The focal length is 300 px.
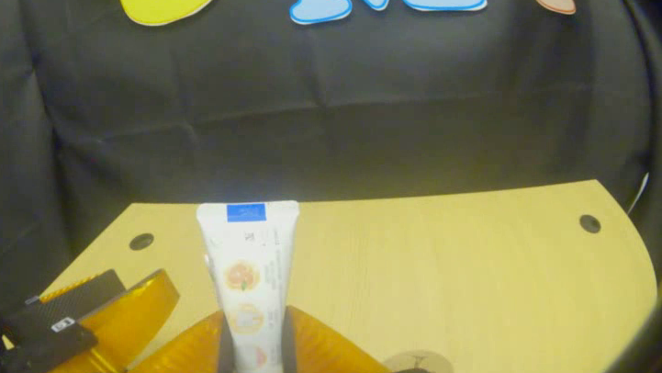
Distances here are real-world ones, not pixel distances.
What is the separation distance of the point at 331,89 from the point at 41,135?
32.94 inches

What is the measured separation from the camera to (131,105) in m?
0.567

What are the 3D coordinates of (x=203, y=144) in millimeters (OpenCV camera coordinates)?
(-285, -108, 614)

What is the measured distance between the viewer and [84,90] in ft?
1.754

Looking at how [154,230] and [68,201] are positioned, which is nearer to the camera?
[154,230]

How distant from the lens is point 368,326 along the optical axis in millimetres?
316

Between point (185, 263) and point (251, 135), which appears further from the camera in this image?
point (251, 135)

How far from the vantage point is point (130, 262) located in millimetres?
414

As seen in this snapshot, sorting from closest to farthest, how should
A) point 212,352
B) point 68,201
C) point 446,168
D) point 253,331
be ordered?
point 212,352, point 253,331, point 446,168, point 68,201

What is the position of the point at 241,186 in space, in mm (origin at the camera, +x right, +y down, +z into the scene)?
(-205, 2, 660)

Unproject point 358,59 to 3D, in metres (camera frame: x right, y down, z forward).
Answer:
(0.061, -0.254, 0.485)

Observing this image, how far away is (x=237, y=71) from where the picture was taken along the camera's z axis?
20.55 inches

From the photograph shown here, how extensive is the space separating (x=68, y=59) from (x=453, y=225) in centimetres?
100.5

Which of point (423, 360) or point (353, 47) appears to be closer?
point (423, 360)

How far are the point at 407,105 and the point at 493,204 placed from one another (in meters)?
0.266

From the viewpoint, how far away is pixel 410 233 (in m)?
0.469

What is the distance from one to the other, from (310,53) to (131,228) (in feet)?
1.775

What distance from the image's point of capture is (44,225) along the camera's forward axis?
1.875 ft

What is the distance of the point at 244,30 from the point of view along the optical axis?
47.7 centimetres

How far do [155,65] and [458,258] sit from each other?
0.721 meters

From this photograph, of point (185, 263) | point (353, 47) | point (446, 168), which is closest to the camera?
point (185, 263)

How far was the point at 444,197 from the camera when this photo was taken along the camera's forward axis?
55.0cm

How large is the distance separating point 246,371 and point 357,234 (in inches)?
14.71
